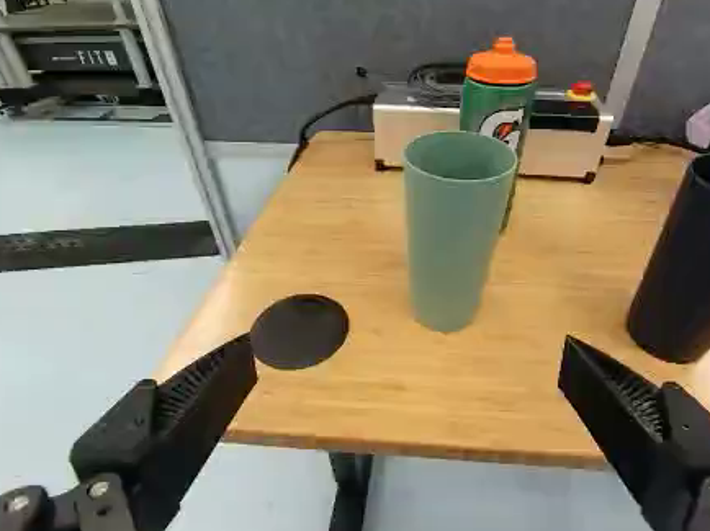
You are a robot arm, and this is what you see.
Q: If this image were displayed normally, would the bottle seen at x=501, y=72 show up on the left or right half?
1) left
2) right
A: 2
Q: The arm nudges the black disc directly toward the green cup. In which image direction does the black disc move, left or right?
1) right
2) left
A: 1
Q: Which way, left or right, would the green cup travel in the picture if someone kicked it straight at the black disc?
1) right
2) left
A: 2
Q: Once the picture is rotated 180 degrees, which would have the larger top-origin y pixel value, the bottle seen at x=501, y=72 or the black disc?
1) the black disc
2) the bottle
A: 2
